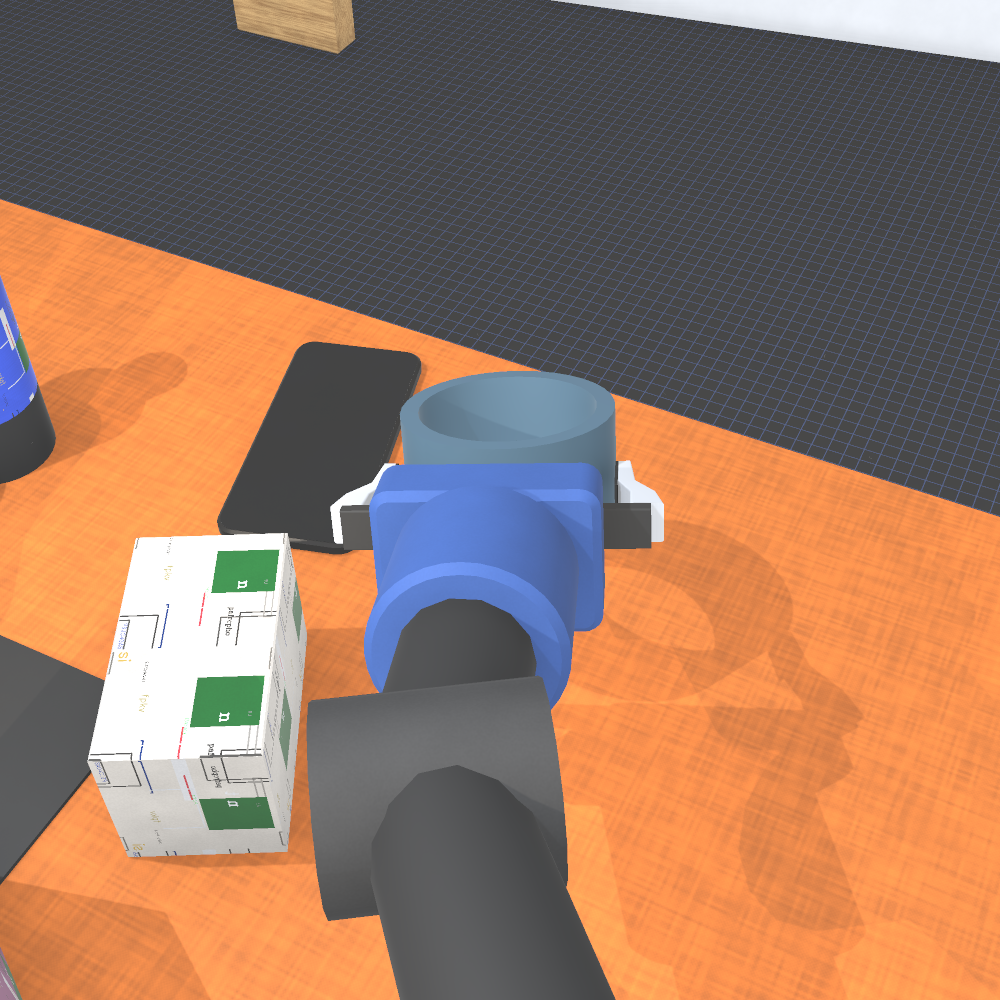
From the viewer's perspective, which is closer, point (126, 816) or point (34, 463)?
point (126, 816)

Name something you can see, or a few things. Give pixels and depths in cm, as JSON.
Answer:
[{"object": "phone", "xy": [320, 442], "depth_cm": 73.8}]

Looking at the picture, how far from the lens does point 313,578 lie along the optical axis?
26.78 inches

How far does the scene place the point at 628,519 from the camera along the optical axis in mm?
509

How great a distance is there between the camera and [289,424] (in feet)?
2.456

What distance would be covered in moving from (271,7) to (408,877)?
2.940m

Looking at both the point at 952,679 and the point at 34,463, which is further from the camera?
the point at 34,463

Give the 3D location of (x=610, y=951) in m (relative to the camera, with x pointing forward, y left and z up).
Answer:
(0.540, -0.045, -0.182)

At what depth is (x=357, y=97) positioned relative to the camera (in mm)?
2836

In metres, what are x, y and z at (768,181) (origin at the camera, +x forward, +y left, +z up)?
(2.588, -0.519, 0.616)

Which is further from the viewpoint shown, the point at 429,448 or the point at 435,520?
the point at 429,448

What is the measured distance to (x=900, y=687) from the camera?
0.627 m

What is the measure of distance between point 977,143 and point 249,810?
98.99 inches

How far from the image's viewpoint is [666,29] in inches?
119.01

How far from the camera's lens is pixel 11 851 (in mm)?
573

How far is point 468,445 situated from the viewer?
0.533 meters

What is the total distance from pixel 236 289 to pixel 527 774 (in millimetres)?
573

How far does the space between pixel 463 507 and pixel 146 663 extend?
0.573ft
